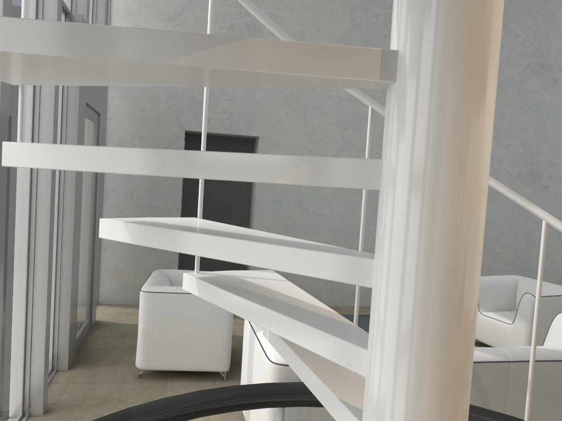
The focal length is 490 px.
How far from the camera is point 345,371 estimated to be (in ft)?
4.70

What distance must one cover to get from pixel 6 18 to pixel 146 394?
3.09 metres

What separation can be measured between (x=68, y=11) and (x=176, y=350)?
2.61 m

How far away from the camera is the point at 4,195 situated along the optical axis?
84.8 inches

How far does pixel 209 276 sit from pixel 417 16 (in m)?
1.14

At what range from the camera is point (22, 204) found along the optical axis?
279 cm

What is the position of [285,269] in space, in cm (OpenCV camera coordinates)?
(1, 14, 111)

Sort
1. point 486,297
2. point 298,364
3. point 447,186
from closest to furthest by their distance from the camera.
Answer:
point 447,186
point 298,364
point 486,297

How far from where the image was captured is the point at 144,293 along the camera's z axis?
3599 millimetres

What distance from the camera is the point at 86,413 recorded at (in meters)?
3.10

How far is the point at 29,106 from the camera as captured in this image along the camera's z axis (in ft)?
9.33

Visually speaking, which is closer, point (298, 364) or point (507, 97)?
point (298, 364)

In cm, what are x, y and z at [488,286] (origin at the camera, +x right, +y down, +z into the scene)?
(213, 78, 498)

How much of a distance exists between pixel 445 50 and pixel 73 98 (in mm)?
3383

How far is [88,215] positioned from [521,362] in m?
3.67

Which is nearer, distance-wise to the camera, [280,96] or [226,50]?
[226,50]

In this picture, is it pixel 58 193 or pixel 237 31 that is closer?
pixel 58 193

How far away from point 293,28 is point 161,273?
3512 mm

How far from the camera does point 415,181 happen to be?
0.86 meters

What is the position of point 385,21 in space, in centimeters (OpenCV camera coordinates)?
(133, -241, 621)

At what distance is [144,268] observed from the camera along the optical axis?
19.0ft

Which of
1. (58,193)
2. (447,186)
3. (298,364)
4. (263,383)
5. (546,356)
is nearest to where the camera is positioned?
(447,186)

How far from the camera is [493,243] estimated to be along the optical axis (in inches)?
266
